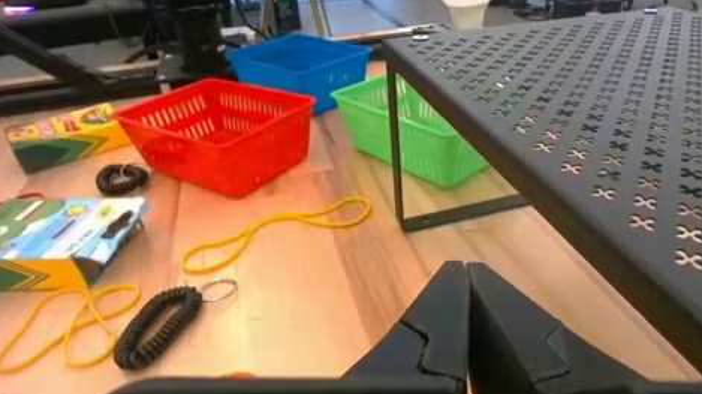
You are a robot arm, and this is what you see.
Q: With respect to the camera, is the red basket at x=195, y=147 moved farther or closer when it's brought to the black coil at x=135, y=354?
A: closer
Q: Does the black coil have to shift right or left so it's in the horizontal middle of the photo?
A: right
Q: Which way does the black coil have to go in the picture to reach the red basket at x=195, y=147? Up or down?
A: up
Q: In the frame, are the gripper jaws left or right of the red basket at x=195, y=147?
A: right
